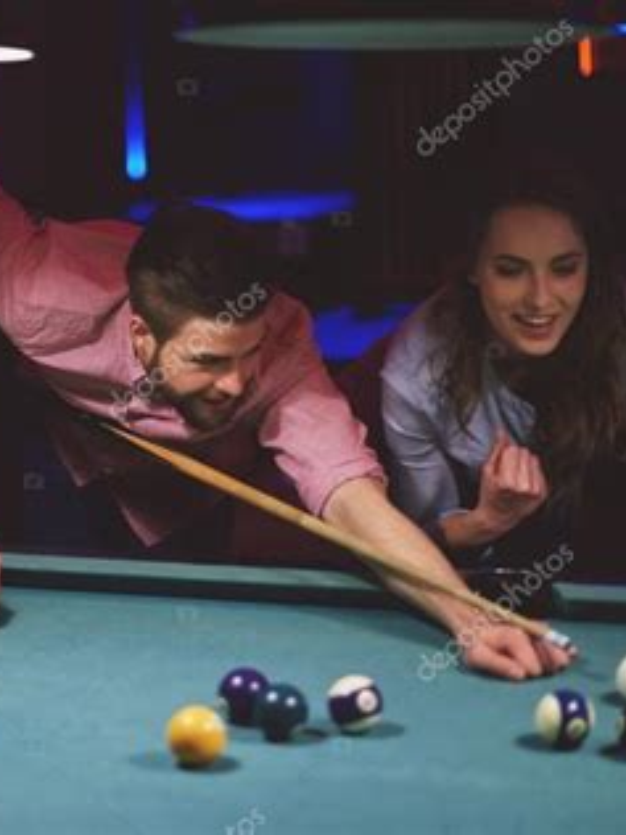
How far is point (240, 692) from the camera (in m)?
2.547
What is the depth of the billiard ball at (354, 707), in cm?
249.2
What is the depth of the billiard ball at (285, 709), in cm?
247.1
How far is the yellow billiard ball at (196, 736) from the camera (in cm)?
237.9
